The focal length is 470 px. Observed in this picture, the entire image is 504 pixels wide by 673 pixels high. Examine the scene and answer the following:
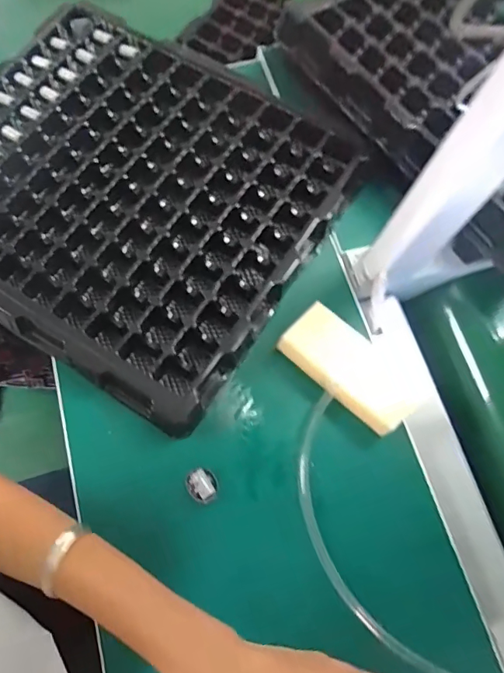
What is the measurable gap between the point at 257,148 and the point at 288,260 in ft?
0.499

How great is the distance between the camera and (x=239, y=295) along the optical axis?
0.436 metres

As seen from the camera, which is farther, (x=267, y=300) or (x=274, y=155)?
(x=274, y=155)

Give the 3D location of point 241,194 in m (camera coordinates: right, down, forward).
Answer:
(-0.018, -0.133, 0.479)

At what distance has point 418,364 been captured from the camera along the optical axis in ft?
1.744

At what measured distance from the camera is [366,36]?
53.4 centimetres

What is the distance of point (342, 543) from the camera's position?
0.406 meters

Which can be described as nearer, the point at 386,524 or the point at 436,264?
the point at 386,524

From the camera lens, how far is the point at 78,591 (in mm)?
270

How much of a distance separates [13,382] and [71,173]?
70.0cm

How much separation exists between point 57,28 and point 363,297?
1.477 ft

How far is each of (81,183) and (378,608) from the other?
1.553 ft

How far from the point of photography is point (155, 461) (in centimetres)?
41.5

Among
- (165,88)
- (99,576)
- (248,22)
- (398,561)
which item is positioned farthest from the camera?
(248,22)

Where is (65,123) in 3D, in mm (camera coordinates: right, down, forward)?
(-202, -222, 490)

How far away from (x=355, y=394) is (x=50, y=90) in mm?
444

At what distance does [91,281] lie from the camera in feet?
1.404

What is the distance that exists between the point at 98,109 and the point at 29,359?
0.337m

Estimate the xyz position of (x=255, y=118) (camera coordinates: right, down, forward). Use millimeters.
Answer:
(-7, -216, 513)

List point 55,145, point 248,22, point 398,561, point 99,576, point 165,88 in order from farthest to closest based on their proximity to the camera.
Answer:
point 248,22
point 165,88
point 55,145
point 398,561
point 99,576

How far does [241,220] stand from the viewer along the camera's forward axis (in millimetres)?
486

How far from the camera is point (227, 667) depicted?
258 millimetres
